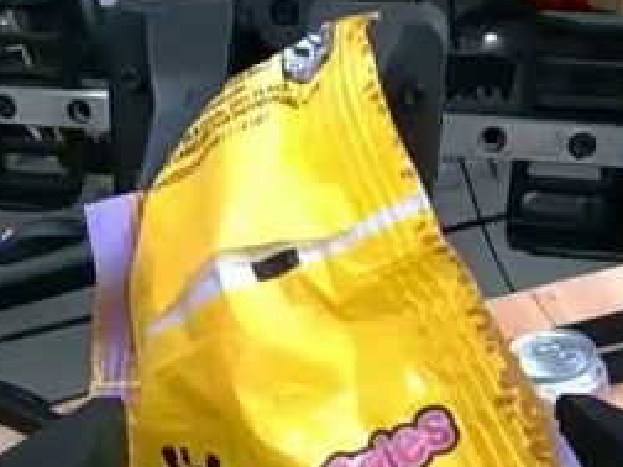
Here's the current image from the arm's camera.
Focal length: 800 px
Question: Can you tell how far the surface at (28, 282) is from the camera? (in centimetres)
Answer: 104.5 centimetres.

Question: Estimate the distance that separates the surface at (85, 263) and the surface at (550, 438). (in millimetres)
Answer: 1003 millimetres.

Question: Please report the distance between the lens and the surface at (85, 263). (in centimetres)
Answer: 104.2 centimetres.

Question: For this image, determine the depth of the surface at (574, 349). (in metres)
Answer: 0.494 metres.

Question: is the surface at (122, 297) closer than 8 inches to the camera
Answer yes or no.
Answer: Yes.

